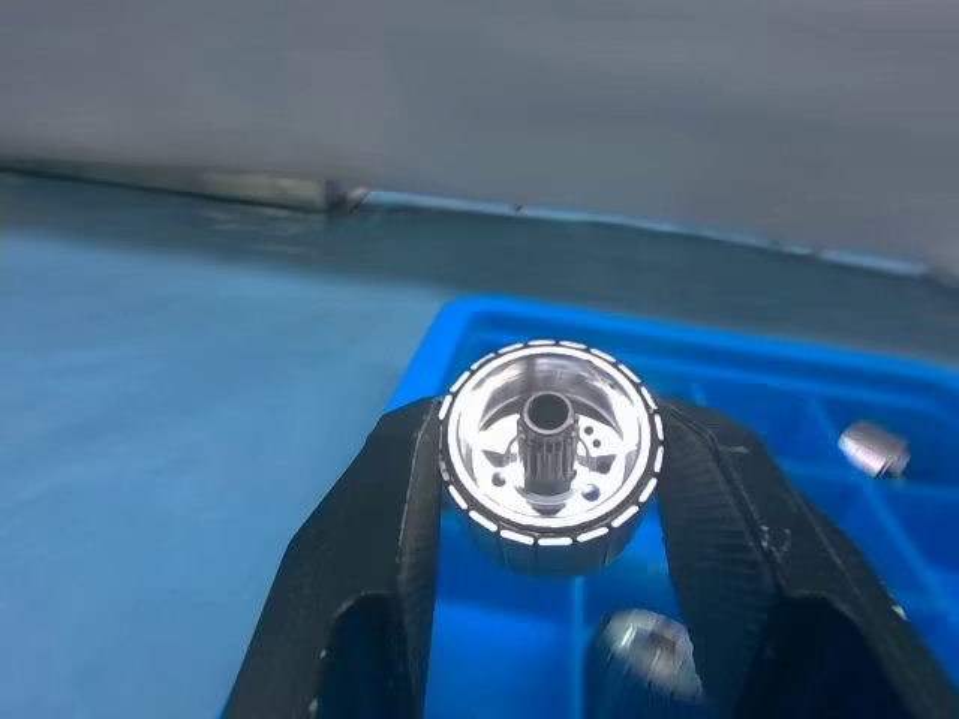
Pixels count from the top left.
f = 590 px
**Question:** Not the length, the width: how wide is the metal roller?
**Answer:** Approximately 3.4 centimetres

**Question:** How far back from the lens is the metal roller?
**Answer:** Approximately 8.6 centimetres

